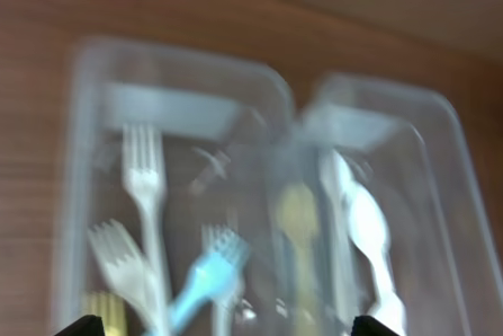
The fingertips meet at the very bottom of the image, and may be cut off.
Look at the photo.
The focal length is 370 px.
the white plastic fork at (226, 299) forward distance from tips along the gripper's pointing direction (m)	0.154
the blue fork at (216, 266) lateral side vs the fingertips	left
fingertip plane to the blue fork at (216, 266) (m)	0.169
sideways move to the white plastic fork at (226, 299) (m; positive means left)	0.003
